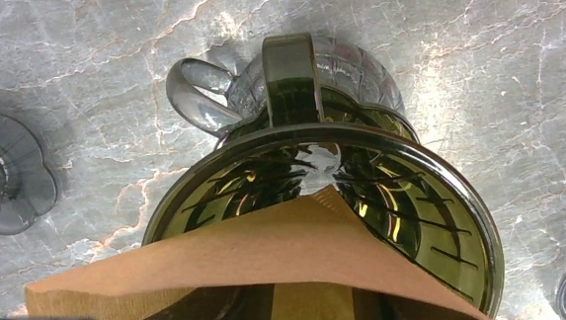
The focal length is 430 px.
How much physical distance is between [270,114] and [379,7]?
0.552 feet

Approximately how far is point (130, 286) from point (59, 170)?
245 millimetres

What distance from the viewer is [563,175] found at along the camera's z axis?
28.0 centimetres

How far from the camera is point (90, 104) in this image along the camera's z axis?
0.942 ft

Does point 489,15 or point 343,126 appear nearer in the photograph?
point 343,126

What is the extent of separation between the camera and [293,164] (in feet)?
0.418

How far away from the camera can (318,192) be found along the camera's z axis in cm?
14.8

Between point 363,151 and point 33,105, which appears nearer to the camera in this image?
point 363,151

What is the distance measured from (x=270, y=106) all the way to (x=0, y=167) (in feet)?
0.822

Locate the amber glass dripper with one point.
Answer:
(431,203)

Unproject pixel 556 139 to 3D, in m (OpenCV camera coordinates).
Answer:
(0.183, -0.014, 0.272)

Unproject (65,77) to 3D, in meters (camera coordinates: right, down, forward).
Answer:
(-0.135, -0.051, 0.282)

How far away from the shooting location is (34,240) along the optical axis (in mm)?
330

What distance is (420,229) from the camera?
0.141 metres

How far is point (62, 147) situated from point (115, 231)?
0.069 metres

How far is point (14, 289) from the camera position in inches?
13.76

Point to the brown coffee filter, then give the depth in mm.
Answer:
(287, 242), 109 mm

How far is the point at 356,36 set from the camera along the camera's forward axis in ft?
0.850

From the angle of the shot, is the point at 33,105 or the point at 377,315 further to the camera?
the point at 33,105
